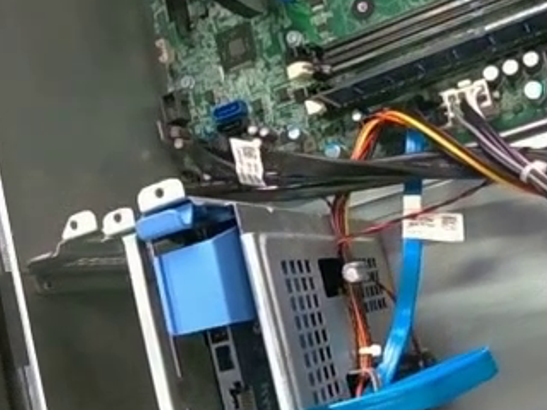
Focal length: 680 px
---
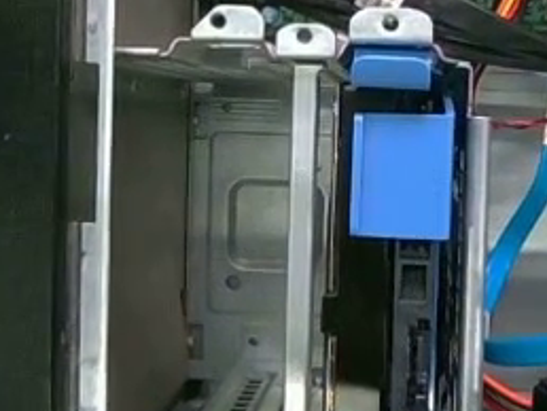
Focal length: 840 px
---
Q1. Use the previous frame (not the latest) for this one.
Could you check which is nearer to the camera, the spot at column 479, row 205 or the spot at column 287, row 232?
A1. spot at column 287, row 232

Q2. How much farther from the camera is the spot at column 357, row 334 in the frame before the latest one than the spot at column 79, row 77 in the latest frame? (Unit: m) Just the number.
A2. 0.099

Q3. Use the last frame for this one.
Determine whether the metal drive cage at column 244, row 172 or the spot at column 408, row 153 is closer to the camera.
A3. spot at column 408, row 153

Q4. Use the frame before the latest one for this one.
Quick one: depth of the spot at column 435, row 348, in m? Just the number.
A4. 0.337

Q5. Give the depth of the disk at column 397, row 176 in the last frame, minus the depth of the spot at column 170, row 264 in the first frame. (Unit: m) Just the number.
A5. -0.039

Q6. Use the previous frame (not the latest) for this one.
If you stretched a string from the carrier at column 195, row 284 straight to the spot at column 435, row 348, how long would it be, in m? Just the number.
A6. 0.170

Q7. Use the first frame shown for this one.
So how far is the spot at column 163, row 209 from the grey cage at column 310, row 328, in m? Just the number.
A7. 0.067

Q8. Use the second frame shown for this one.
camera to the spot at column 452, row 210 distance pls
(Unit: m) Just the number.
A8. 0.183

